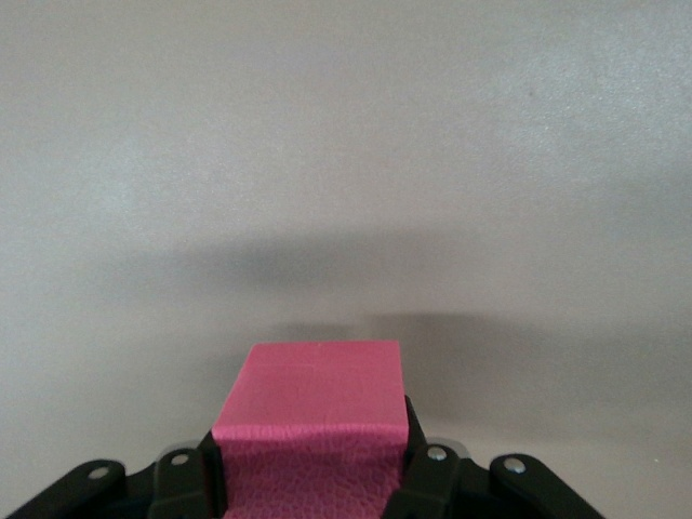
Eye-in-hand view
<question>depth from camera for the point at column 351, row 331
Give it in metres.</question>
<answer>About 0.234 m.</answer>
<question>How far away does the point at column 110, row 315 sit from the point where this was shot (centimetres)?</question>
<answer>I'd say 27.1 cm.</answer>
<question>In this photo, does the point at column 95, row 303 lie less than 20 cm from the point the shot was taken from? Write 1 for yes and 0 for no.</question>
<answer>0</answer>
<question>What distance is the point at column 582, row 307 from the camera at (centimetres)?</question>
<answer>20.4 cm.</answer>
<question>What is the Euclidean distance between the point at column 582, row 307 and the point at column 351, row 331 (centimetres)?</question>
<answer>About 11.8 cm apart.</answer>
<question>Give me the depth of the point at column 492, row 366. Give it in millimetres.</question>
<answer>I'd say 220 mm.</answer>
